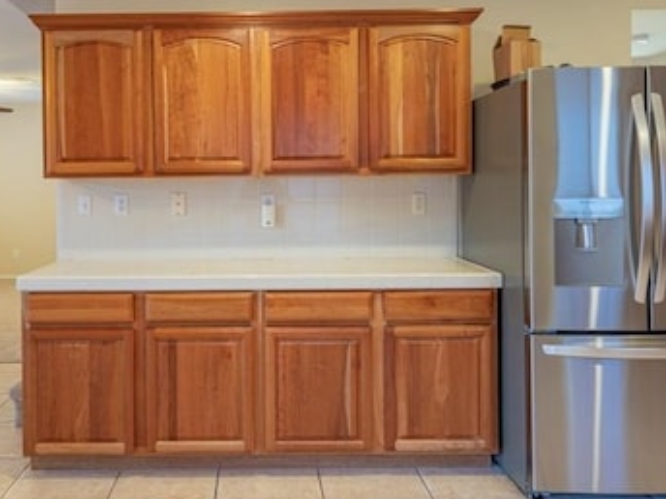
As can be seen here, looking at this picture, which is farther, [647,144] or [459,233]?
[459,233]

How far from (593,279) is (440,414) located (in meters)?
0.89

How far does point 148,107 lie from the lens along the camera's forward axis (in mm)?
3923

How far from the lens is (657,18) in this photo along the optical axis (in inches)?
186

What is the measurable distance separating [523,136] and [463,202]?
3.03 ft

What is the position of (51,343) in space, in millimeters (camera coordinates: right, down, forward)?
(-1221, 406, 3612)

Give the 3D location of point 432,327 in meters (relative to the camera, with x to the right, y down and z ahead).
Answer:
(0.43, 0.34, 3.75)

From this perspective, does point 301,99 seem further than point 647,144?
Yes

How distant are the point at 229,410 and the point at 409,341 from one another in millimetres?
840

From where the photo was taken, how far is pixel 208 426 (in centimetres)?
369

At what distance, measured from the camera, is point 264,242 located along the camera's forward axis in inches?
170

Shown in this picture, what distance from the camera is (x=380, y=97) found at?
4006 millimetres

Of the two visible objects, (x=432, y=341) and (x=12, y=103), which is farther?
(x=12, y=103)

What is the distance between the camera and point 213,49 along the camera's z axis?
3944mm

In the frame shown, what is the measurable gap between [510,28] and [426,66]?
1.32 ft

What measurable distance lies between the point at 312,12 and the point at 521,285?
155 cm

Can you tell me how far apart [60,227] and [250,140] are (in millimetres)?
1110

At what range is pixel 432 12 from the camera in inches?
157

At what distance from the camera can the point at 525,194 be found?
11.3 feet

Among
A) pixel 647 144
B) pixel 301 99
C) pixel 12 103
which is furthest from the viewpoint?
pixel 12 103

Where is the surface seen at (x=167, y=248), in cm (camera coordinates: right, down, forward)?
(-84, 0, 429)

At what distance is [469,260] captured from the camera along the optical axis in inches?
167

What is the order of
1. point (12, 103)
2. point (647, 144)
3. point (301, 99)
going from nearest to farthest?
point (647, 144)
point (301, 99)
point (12, 103)
